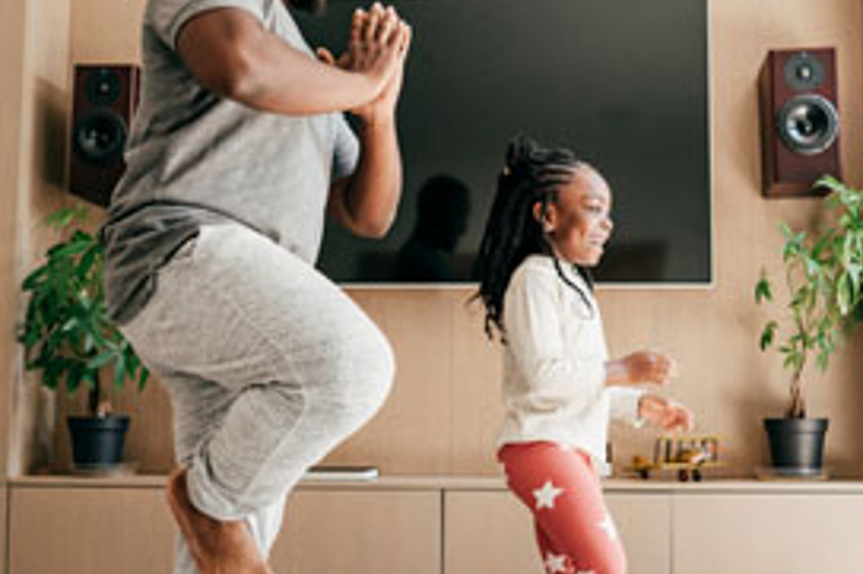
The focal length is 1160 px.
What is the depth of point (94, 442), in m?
3.10
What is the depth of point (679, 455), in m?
3.09
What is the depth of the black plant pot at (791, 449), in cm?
299.6
